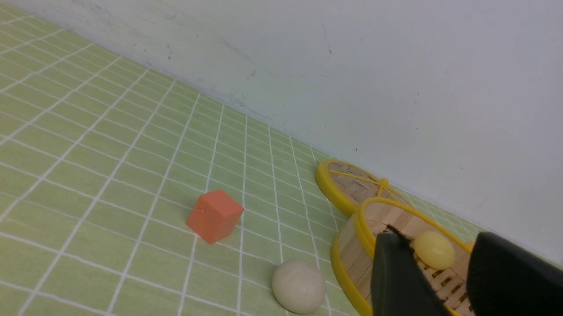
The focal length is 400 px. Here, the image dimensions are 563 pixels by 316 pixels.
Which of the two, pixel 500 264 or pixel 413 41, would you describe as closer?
pixel 500 264

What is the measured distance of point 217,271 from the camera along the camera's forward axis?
0.36 meters

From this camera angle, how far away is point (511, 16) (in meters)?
0.75

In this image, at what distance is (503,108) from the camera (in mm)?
840

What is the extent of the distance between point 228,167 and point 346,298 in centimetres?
23.7

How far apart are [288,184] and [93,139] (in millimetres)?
287

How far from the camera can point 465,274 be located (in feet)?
1.73

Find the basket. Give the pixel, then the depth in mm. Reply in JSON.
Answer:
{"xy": [347, 263], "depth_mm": 447}

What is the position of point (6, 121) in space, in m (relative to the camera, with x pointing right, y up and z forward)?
(-0.269, 0.040, 0.387)

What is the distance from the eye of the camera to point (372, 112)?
2.696 feet

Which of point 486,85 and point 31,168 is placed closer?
point 31,168

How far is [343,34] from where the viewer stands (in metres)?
0.74

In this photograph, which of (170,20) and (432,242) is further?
(170,20)

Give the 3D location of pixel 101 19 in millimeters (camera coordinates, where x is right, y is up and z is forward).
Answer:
(-316, 249, 692)

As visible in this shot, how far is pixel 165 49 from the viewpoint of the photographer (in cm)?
72.5

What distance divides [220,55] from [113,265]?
51.4 centimetres

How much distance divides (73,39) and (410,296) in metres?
0.74

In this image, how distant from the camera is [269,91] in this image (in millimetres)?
780
